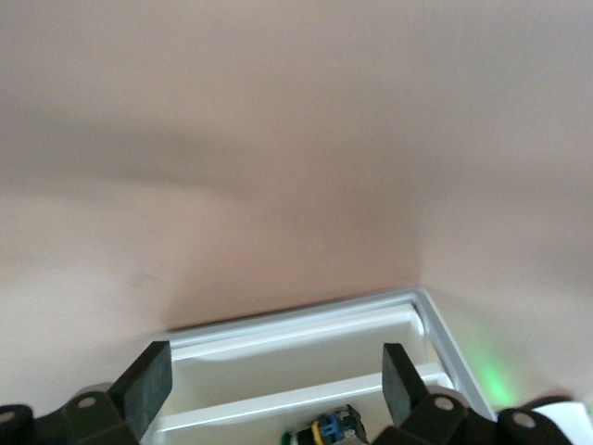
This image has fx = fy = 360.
**How far away along the pointing direction is the button at (x=329, y=430) from the gripper fingertips?
A: 2.8 inches B: 6.0 inches**
B

**Is the button at (x=329, y=430) higher or lower than the gripper's aim point in the wrist camera, and by what distance?
A: down: 5.5 inches B: up: 5.5 inches**
A

**I need to line up with the button at (x=329, y=430). How far sideways?
A: right: 1.5 inches B: left: 1.5 inches**
A

